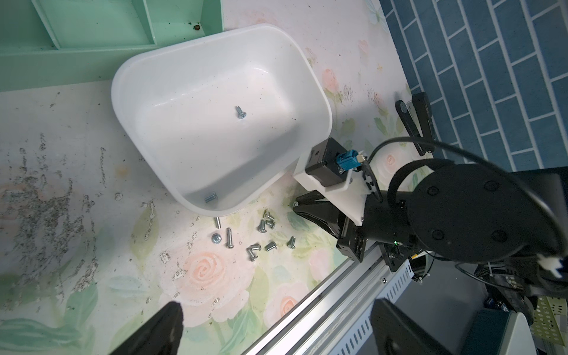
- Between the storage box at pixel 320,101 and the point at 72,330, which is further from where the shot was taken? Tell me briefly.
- The storage box at pixel 320,101 is further away.
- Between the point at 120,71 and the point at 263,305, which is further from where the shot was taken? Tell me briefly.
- The point at 263,305 is further away.
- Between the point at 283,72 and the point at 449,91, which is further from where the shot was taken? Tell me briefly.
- The point at 449,91 is further away.
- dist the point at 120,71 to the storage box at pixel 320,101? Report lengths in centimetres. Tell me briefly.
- Looks like 23.0 cm.
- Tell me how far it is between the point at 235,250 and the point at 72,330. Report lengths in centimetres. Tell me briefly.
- Estimated: 16.3 cm.
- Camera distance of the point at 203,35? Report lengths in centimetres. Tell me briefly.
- Somewhere near 27.8 cm.
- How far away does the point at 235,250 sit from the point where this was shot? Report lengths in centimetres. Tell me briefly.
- I'd estimate 26.5 cm.
